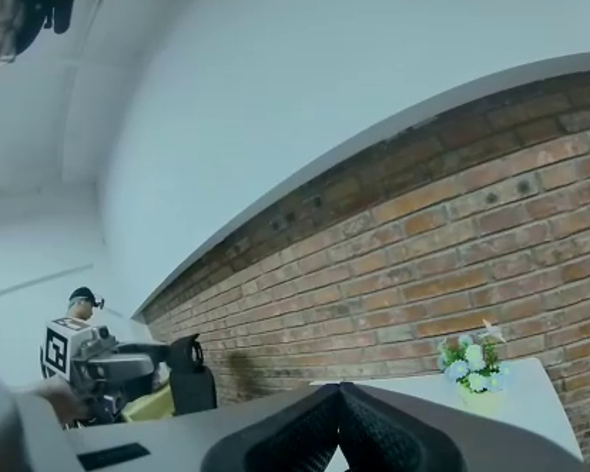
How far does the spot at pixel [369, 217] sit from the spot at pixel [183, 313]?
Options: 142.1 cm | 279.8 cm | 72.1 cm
142.1 cm
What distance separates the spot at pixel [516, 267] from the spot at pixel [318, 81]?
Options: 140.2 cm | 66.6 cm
66.6 cm
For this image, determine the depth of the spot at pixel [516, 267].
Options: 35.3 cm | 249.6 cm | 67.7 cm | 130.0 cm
35.3 cm
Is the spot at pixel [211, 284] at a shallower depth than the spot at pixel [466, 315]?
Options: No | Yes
No
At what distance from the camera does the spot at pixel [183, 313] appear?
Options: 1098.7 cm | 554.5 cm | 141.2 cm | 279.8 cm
141.2 cm
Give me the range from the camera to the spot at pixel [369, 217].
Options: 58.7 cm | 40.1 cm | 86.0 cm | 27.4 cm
58.7 cm
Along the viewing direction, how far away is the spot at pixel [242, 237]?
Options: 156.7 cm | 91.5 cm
91.5 cm
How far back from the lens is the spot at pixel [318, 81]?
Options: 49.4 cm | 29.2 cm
49.4 cm
